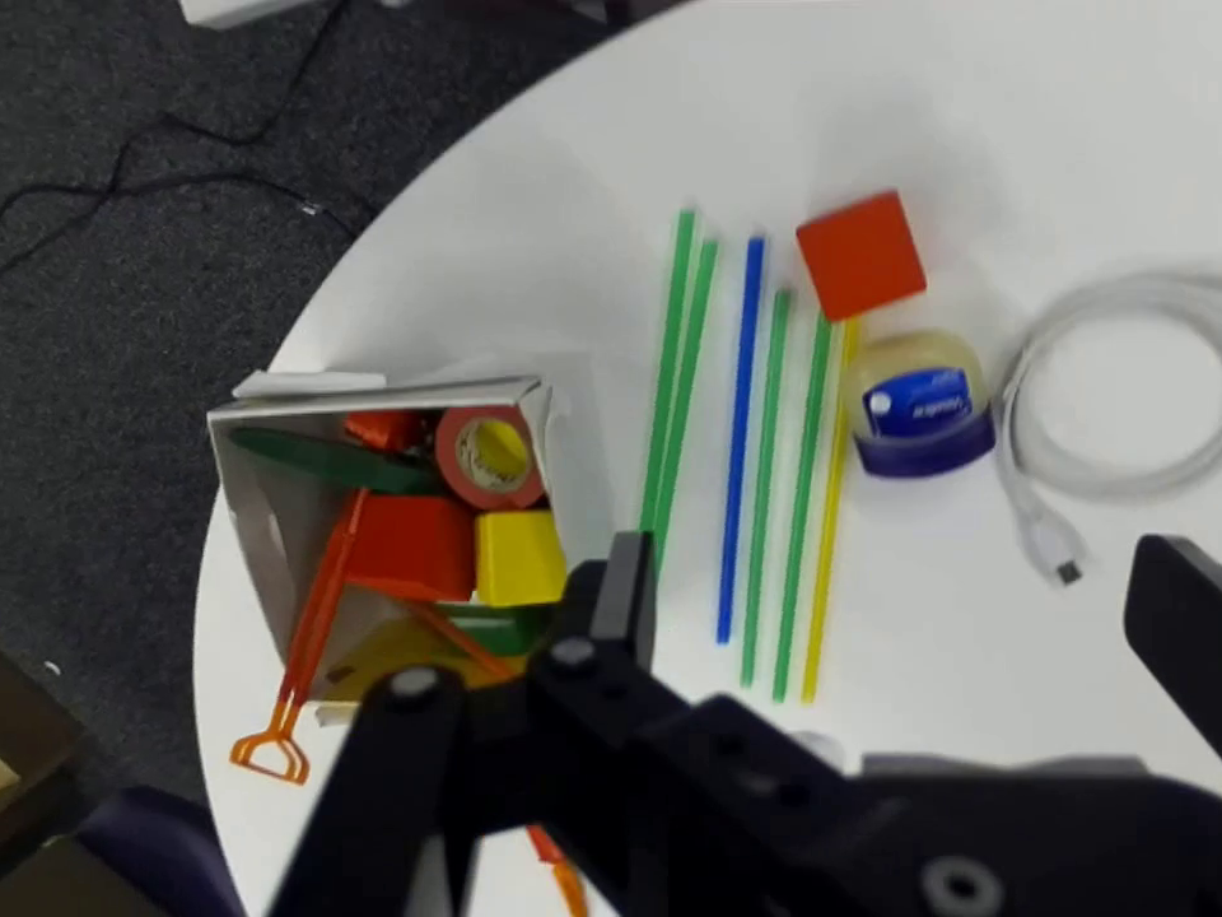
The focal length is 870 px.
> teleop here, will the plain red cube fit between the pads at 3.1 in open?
yep
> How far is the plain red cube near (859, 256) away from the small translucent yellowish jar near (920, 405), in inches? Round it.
3 in
